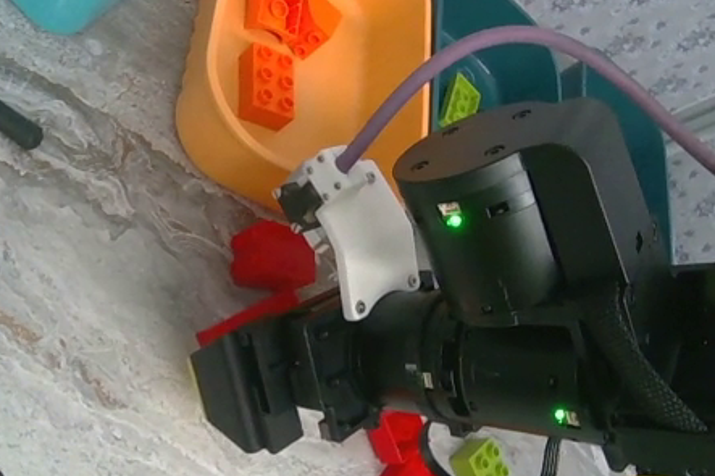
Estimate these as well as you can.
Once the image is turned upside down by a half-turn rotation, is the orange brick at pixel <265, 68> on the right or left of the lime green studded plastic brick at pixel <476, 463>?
Right
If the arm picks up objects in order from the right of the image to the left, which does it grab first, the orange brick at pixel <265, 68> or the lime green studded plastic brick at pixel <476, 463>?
The lime green studded plastic brick
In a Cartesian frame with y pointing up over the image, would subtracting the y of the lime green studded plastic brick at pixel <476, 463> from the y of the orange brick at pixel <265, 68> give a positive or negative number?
Positive
